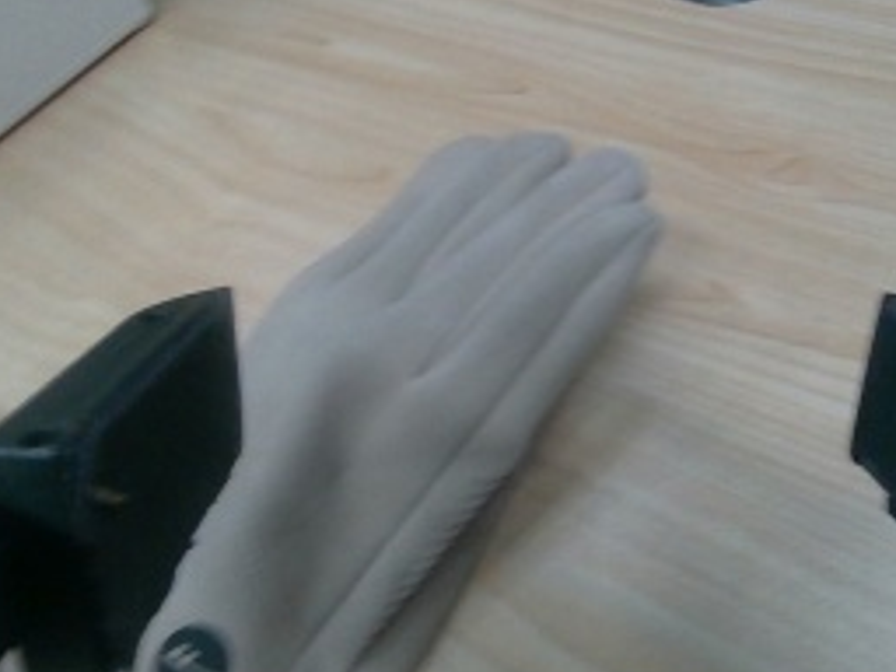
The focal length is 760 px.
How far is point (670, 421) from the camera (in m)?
0.21
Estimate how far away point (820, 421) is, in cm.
20.2
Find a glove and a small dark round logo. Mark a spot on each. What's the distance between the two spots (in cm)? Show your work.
Glove: at (418, 348), depth ≈ 19.6 cm
Small dark round logo: at (190, 656), depth ≈ 16.5 cm
Difference across the image ≈ 8.1 cm
Depth difference = 19.6 - 16.5 = 3.1 cm
Straight-line distance = sqrt(difference across the image^2 + depth difference^2) = sqrt(8.1^2 + 3.1^2) = 8.7 cm
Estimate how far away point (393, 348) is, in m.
0.20
